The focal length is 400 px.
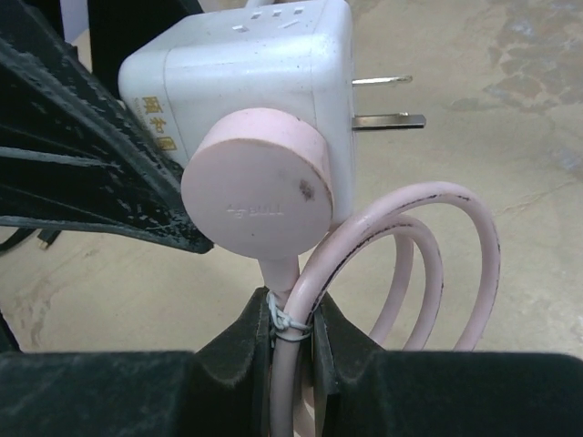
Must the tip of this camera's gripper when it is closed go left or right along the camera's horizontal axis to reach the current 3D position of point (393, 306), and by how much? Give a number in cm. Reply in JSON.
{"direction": "right", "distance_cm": 4.5}

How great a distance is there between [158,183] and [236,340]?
0.044 metres

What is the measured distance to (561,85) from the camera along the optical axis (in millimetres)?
280

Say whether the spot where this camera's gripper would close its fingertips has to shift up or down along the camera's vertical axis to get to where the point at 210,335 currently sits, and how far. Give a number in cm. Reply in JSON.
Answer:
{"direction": "down", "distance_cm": 5.4}

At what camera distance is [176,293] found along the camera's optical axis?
303 mm

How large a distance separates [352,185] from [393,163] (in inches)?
7.86

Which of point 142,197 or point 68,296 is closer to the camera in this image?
point 142,197

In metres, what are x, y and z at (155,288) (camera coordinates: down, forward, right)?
(0.055, 0.312, -0.107)

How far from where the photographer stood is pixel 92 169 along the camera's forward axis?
100 mm

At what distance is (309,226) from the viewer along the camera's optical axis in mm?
92

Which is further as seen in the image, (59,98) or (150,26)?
(150,26)

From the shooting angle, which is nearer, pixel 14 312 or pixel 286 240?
pixel 286 240

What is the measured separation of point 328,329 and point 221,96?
61mm

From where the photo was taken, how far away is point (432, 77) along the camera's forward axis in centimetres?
32.3

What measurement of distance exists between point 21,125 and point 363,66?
1.027 ft

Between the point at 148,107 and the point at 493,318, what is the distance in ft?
0.700

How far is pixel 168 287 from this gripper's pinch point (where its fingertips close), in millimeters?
188

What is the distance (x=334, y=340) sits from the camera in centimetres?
9.1

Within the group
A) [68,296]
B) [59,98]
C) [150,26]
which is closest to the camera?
[59,98]

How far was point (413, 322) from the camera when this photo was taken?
0.774ft

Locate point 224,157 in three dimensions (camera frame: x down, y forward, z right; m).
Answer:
(-0.013, 0.084, -0.014)

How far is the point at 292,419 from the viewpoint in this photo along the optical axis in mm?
106

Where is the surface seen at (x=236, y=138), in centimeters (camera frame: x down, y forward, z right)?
(-1.6, 8.2, -1.1)

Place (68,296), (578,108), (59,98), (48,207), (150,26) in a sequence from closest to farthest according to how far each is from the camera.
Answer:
(59,98) < (48,207) < (150,26) < (578,108) < (68,296)

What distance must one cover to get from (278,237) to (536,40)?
32.3cm

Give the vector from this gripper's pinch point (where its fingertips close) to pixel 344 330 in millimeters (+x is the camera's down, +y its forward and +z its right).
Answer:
(-1, -51, 12)

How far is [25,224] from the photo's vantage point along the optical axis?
0.361 ft
